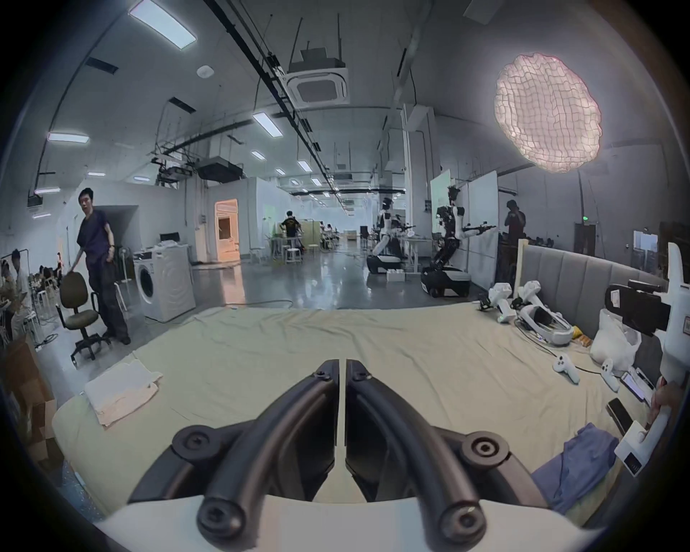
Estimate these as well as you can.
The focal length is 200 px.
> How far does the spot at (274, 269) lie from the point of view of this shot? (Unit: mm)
4878 mm
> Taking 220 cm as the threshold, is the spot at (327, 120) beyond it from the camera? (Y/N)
Y
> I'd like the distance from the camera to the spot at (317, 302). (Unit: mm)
2625 mm
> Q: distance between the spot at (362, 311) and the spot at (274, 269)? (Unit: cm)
430 cm
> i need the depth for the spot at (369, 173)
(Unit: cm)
731 cm
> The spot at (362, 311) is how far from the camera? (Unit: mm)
1019 mm
